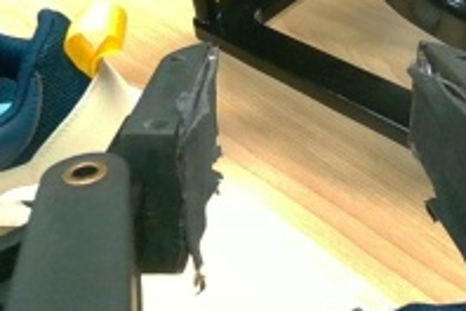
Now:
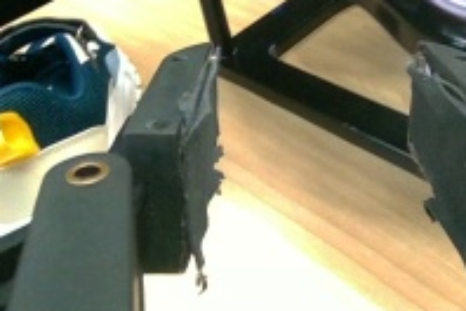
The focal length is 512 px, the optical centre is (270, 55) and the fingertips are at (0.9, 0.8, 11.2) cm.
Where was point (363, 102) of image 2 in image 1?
[351, 70]
